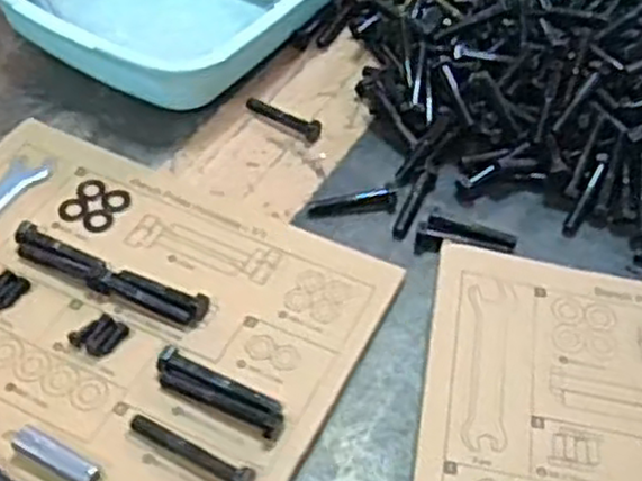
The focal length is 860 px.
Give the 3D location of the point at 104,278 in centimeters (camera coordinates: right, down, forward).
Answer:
(-13.1, 2.3, 51.9)

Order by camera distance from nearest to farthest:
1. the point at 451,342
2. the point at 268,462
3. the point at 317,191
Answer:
1. the point at 268,462
2. the point at 451,342
3. the point at 317,191

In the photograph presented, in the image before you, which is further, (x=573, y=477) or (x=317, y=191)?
(x=317, y=191)

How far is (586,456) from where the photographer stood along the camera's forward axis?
46.8 centimetres

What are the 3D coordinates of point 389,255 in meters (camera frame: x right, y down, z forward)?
(0.045, 0.010, 0.562)

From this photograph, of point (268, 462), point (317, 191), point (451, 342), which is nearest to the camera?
point (268, 462)

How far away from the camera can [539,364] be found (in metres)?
0.504

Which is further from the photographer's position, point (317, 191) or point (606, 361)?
point (317, 191)

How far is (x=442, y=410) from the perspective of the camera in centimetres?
47.6

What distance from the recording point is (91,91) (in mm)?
652

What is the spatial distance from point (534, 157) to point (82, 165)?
0.318m

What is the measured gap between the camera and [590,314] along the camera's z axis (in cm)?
53.0

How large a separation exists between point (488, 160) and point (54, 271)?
0.982ft

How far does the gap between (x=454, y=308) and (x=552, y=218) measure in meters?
0.123

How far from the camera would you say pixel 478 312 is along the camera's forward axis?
0.521 metres

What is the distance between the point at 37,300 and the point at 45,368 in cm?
4.9

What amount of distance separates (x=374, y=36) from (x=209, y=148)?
17.5 centimetres

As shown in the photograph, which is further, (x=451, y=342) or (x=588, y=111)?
(x=588, y=111)

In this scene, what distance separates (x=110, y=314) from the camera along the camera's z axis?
0.514 meters

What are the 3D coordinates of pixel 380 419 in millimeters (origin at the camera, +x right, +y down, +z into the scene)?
(34, 103, 488)

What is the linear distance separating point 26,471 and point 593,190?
401 millimetres

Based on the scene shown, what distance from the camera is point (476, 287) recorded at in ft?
1.748

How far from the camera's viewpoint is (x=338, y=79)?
2.224 ft
